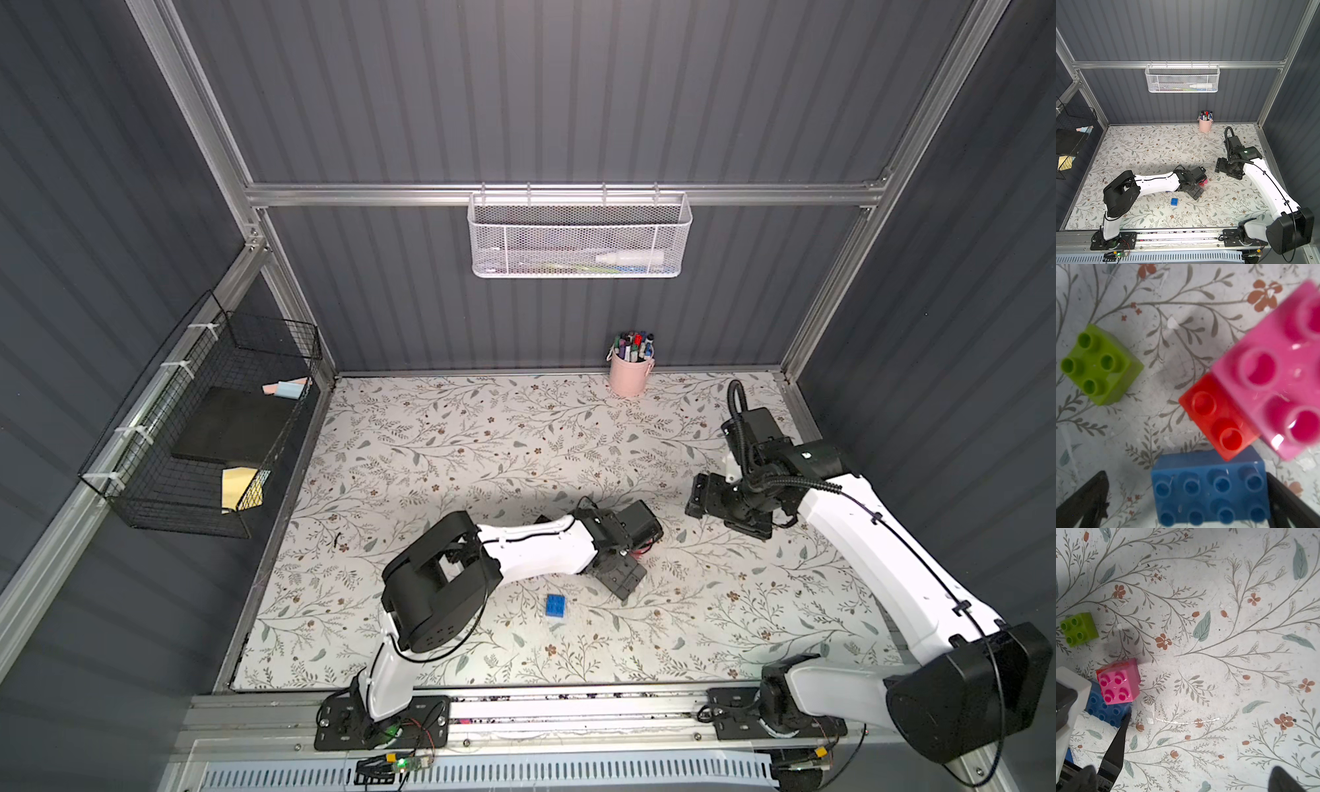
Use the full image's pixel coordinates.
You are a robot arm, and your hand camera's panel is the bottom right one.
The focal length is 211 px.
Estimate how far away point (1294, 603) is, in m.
0.214
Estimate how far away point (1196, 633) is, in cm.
24.2
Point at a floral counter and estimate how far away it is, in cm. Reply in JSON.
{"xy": [1283, 636], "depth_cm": 22.3}
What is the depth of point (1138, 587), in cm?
24.5
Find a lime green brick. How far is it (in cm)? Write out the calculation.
Pixel: (1078, 629)
Edge pixels: (1064, 635), (1094, 623)
Apparent size = sqrt((1094 - 1064)^2 + (635 - 623)^2) = 32 px
Actual size ≈ 3.7 cm
Distance from the camera = focal length * actual size / apparent size = 211 * 3.7 / 32 = 24.4 cm
